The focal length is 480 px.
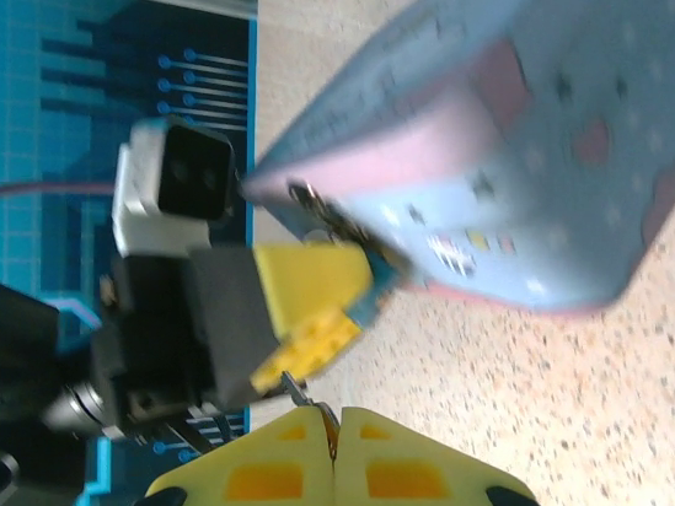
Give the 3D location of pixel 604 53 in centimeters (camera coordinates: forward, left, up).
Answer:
(12.0, -6.6, 5.0)

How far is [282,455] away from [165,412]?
0.416ft

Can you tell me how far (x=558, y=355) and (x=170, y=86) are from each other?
0.722m

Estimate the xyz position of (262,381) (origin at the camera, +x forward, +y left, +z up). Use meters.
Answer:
(0.174, 0.027, -0.047)

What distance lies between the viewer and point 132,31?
2.417ft

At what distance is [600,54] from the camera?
0.391ft

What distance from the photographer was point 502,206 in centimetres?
11.9

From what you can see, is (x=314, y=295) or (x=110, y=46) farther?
(x=110, y=46)

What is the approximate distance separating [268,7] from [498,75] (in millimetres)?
673

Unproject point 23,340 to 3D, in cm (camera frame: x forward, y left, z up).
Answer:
(20.7, 13.8, -3.9)

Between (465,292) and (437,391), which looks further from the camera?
(437,391)

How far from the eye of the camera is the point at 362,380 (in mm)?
406

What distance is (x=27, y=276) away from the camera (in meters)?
0.675

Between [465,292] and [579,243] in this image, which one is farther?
[465,292]

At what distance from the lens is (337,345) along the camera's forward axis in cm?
19.4

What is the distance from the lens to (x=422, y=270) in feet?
0.558

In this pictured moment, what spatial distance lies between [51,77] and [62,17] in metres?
0.092

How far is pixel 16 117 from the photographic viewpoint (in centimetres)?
67.1

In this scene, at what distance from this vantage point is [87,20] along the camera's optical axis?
0.710 m

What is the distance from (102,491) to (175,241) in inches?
26.45

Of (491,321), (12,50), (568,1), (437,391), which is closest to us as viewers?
(568,1)

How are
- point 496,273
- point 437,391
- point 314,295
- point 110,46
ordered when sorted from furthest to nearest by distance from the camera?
point 110,46 > point 437,391 > point 314,295 > point 496,273

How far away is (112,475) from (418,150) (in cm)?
78.5
